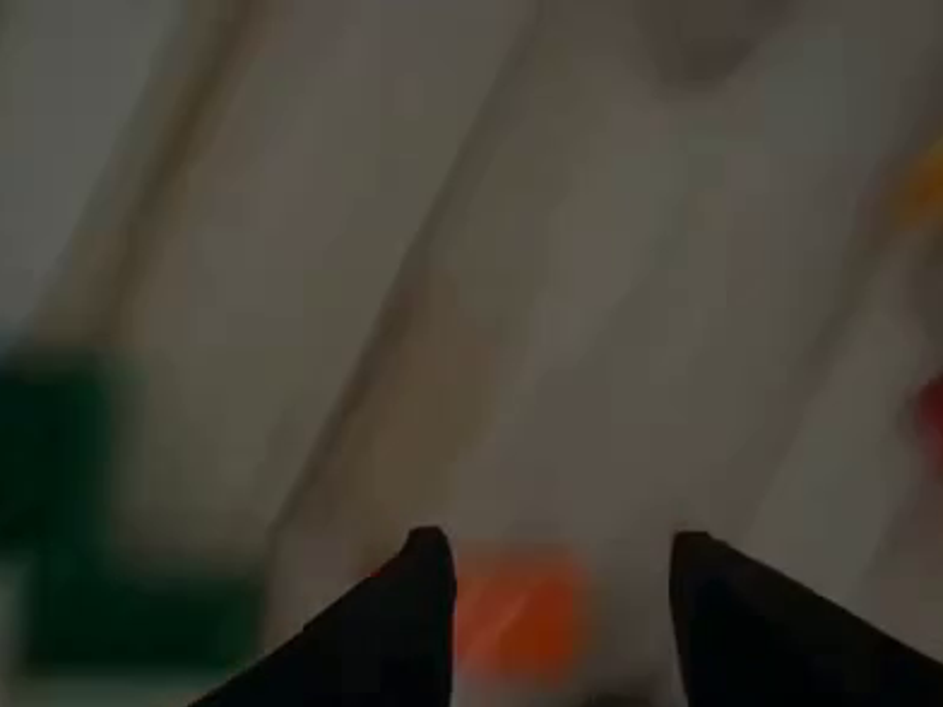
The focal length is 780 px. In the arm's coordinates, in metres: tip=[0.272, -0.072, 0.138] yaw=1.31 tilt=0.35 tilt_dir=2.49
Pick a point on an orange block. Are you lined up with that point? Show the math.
Orange block: at (520, 612)
Going straight down, the gripper lands at: (475, 487)
Offset right in the image: about 0.012 m
Offset up in the image: about -0.036 m
Image right, in the arm's axes = (cos(yaw), sin(yaw)) = (cos(1.31), sin(1.31)) = (0.258, 0.966)
Image up, in the arm's axes = (-sin(yaw), cos(yaw)) = (-0.966, 0.258)
Move = offset right * image right + offset up * image up = 0.012 * (0.258, 0.966) + (-0.036) * (-0.966, 0.258) = (0.038, 0.002) m
Goal = tip + move = (0.272, -0.072) + (0.038, 0.002) = (0.310, -0.070) m
Distance to move = sqrt(0.038^2 + 0.002^2) = 0.038 m
Lined up (within 0.02 m)? 0.038 >= 0.02, so no
